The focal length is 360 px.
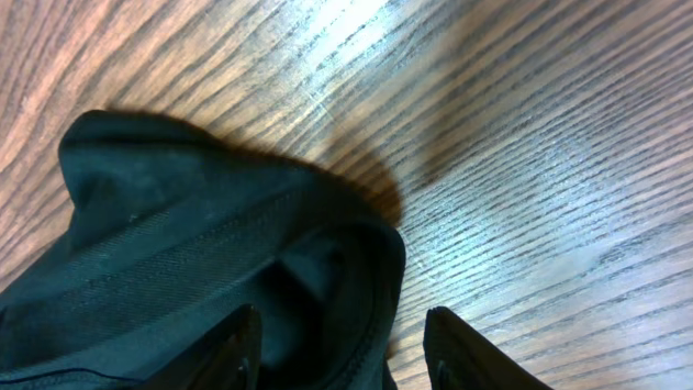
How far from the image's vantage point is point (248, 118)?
0.391ft

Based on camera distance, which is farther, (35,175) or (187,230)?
(35,175)

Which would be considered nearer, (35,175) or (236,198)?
(236,198)

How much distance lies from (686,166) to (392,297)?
0.311ft

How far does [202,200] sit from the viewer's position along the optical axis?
122 millimetres

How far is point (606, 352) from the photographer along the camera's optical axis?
0.136 m

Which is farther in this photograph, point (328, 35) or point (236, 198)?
point (236, 198)

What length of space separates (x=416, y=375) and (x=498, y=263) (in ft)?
0.244

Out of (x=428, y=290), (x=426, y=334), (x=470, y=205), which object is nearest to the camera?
(x=426, y=334)

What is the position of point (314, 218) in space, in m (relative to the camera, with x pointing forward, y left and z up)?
(0.121, 0.011, -0.008)

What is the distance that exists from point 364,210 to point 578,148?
0.067 meters

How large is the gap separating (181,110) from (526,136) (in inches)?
4.42

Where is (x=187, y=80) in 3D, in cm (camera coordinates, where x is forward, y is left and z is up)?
(11.7, 5.3, 3.8)

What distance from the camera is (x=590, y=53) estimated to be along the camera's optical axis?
0.090 metres

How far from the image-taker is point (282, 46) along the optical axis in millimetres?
105

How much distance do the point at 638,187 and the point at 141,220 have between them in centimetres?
15.9

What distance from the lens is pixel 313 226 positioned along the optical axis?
0.121 m

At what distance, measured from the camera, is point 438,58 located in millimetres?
98

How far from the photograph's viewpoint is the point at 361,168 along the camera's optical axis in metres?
0.120

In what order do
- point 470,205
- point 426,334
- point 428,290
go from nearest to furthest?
1. point 426,334
2. point 470,205
3. point 428,290

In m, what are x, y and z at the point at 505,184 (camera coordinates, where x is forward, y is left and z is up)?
(0.112, -0.050, 0.003)

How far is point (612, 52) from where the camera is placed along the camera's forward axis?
0.089m

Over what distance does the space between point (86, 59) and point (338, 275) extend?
116mm
